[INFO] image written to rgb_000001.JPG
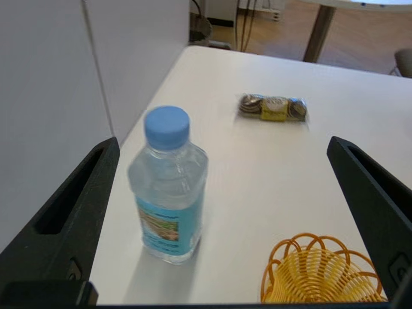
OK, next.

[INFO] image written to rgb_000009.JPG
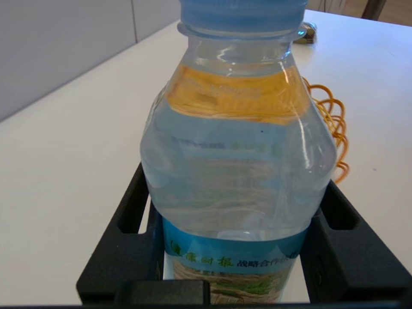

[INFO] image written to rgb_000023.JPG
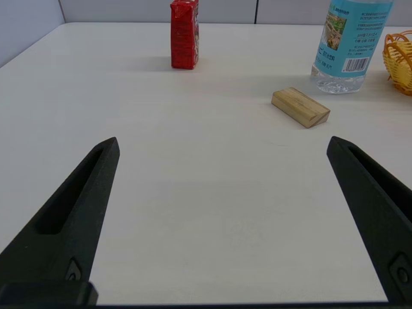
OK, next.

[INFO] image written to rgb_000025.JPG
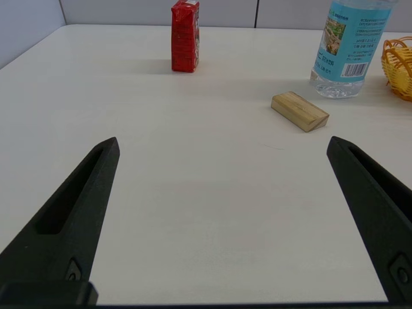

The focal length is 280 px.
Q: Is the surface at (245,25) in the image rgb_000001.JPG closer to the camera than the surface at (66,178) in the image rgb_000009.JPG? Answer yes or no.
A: No
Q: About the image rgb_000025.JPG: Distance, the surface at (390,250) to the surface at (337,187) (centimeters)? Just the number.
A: 16.8
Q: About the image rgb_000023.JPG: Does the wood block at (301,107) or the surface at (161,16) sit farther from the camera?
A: surface at (161,16)
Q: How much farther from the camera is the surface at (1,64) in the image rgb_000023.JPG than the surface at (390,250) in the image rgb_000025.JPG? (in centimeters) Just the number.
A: 34.1
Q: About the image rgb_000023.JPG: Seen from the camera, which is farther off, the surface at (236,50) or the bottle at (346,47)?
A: surface at (236,50)
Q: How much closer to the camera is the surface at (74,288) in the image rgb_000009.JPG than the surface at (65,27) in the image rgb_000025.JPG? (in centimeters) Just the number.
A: 39.8
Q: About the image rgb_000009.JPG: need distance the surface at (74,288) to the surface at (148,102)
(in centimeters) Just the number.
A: 24.0
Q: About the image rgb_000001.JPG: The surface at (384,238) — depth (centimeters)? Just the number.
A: 8.4
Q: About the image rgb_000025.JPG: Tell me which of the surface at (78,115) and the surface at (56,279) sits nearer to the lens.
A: surface at (56,279)
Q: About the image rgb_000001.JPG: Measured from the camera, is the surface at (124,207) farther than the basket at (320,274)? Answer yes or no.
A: Yes
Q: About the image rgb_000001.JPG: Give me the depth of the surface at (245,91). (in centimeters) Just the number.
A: 53.0
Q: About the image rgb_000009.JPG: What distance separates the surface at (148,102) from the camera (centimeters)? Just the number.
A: 36.3
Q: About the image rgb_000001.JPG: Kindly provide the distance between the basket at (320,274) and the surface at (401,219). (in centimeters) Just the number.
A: 21.8
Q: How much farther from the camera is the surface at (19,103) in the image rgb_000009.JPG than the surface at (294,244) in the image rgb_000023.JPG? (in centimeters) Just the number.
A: 13.9
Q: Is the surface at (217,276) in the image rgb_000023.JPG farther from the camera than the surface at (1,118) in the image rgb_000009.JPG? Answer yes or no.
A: No
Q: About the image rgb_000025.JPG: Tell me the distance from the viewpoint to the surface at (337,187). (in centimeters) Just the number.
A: 23.8
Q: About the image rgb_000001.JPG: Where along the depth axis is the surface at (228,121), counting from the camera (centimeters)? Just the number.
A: 46.6
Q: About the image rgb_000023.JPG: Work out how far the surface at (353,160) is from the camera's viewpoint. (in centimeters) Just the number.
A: 10.1
